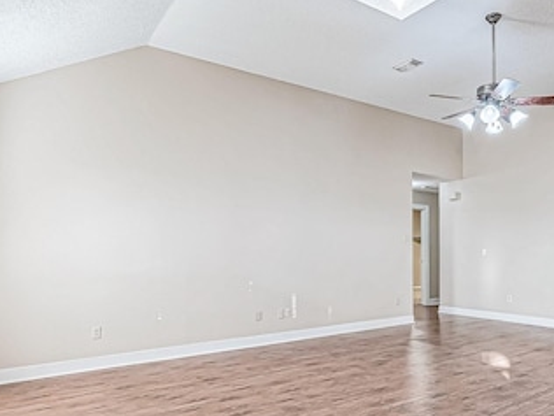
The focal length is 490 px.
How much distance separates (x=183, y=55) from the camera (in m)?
5.94

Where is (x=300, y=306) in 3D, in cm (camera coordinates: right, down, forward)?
(35, 132, 646)

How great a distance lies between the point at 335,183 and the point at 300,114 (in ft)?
3.46

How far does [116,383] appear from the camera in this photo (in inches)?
185

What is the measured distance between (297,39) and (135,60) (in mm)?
1748

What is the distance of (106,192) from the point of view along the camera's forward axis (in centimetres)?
546

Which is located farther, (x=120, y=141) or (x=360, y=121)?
(x=360, y=121)

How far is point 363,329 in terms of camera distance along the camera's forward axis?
22.7ft

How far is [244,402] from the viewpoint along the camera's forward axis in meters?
3.87

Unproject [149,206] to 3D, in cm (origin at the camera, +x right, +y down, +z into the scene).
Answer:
(-131, 0, 565)

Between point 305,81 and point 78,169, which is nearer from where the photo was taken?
point 78,169

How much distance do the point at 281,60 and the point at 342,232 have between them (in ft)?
8.12

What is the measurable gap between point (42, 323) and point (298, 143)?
141 inches

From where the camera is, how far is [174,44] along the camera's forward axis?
5654 mm

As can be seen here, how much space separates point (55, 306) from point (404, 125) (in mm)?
5455

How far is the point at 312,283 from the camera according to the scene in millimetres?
6593

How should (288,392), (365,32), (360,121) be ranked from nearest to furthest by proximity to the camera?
1. (288,392)
2. (365,32)
3. (360,121)

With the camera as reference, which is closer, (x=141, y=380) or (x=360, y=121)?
(x=141, y=380)

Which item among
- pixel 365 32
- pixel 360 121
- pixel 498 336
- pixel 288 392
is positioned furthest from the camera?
pixel 360 121

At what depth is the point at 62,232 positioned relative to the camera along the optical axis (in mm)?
5268

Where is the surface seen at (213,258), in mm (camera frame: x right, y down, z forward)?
(-700, 618, 5944)

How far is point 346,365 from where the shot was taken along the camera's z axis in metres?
4.88

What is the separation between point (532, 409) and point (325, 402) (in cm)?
158
